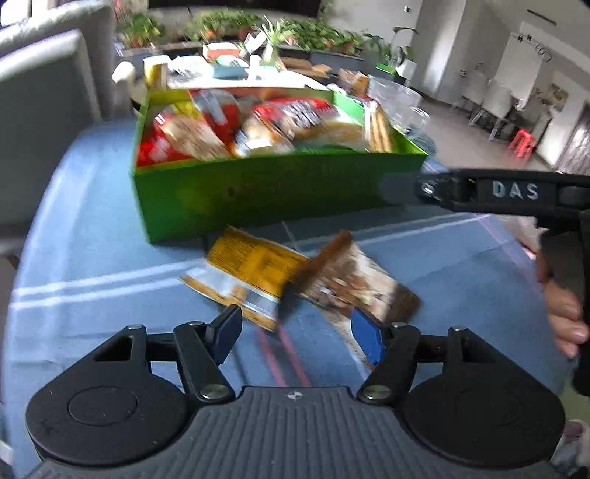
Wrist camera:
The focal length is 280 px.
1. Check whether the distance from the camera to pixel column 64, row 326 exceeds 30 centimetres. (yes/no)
no
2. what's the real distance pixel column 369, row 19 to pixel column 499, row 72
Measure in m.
3.293
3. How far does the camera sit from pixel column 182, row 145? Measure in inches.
7.8
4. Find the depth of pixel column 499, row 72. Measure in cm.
326.0
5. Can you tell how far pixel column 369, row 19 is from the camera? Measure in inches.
84.9
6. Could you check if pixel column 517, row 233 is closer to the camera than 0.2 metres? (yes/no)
no
